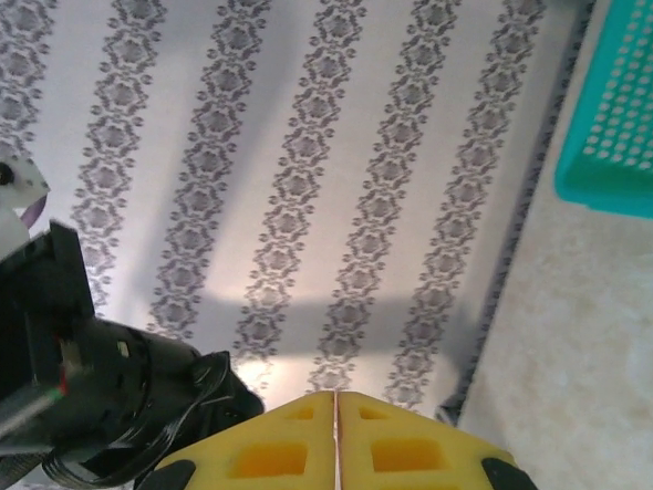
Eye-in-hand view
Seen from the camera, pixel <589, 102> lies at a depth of 41.0 centimetres.
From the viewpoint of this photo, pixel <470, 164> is 69.5 centimetres away.
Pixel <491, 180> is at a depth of 70.3 centimetres.
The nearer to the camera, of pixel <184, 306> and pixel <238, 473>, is pixel <238, 473>.
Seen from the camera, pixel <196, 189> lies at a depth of 64.9 centimetres.
